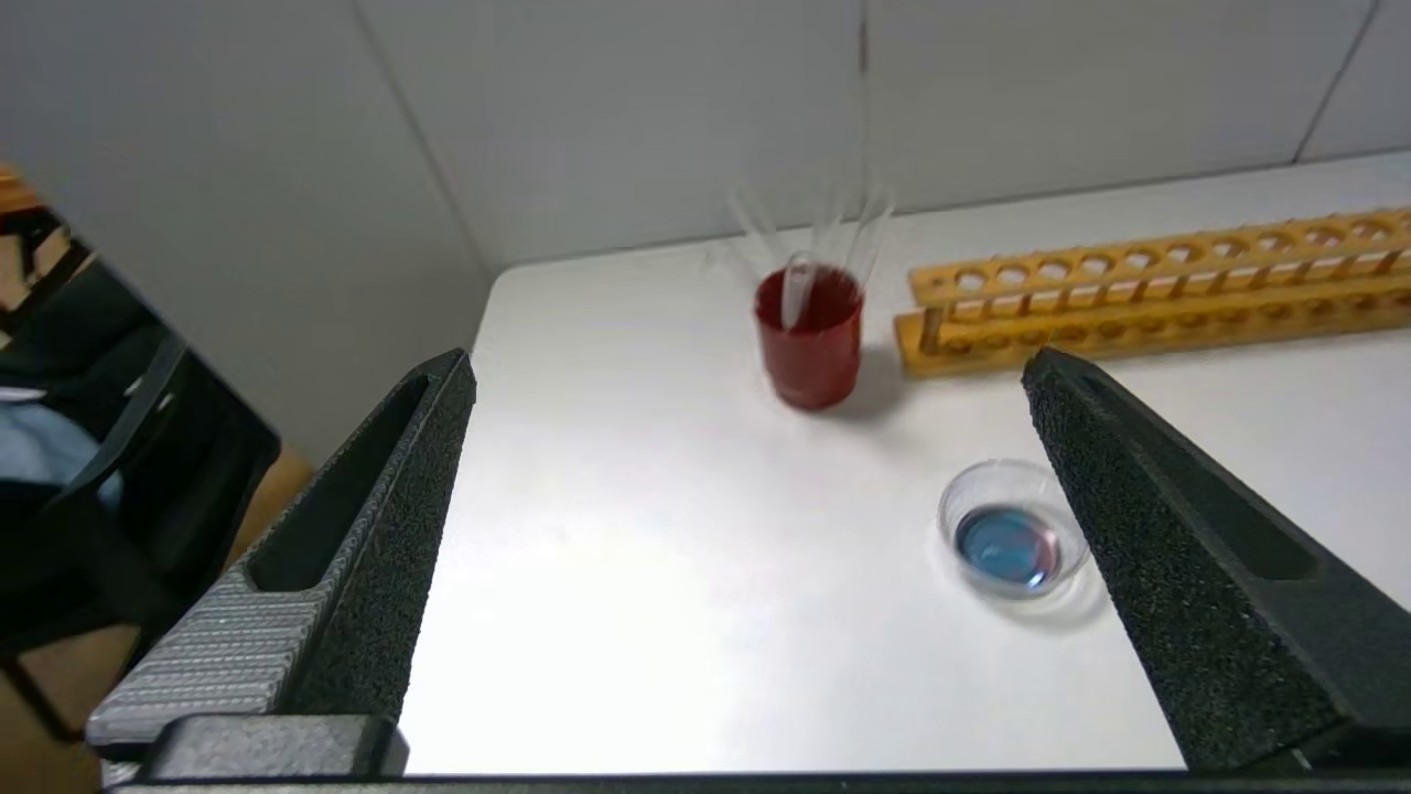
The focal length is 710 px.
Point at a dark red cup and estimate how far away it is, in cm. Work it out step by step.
Location: (810, 351)
Edge pixels: (760, 338), (859, 338)
Apparent size = 859 - 760 = 99 px
Actual size ~ 7.1 cm
Depth = focal length * actual size / apparent size = 710 * 7.1 / 99 = 50.9 cm
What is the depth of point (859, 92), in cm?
61.8
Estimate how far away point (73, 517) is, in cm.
86.9
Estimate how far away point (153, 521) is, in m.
1.033
